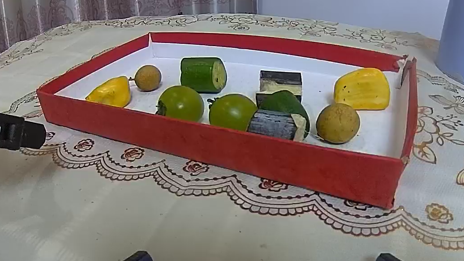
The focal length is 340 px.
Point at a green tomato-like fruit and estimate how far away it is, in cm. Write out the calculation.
Location: (180, 102)
Edge pixels: (159, 98), (204, 106)
Size in pixels = sqrt((204 - 159)^2 + (106 - 98)^2) = 46 px
Actual size ≈ 3.4 cm
Distance from the camera = focal length * actual size / size in pixels = 340 * 3.4 / 46 = 25.1 cm
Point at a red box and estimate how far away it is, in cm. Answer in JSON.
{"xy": [364, 177], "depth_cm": 17.6}
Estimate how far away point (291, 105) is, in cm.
22.7
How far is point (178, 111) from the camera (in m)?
0.23
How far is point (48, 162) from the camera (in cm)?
22.4
